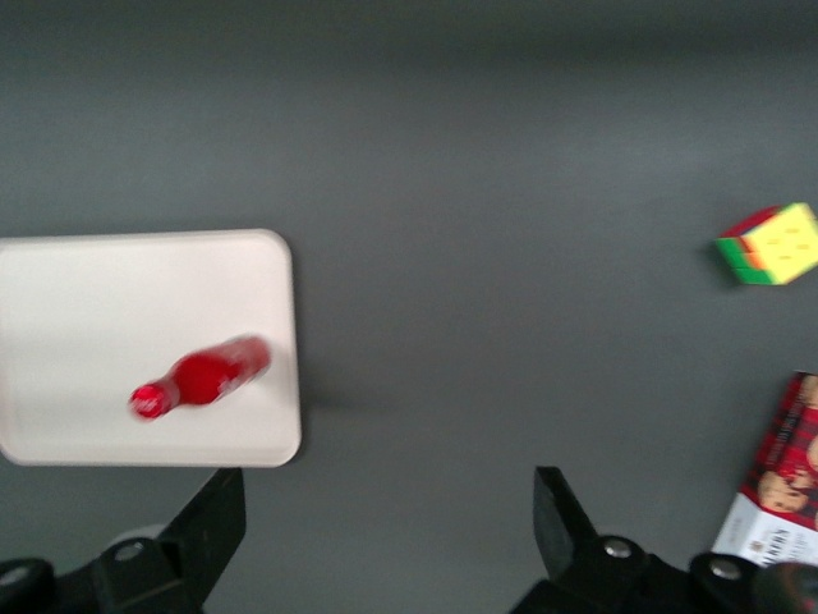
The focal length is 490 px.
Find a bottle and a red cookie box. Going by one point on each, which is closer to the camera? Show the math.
Bottle: at (208, 374), depth ≈ 42.9 cm
Red cookie box: at (771, 525), depth ≈ 49.5 cm
Depths: 42.9 < 49.5
Closer to the camera: bottle
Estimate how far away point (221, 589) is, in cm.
59.6
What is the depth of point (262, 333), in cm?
55.6
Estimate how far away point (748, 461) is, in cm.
52.8
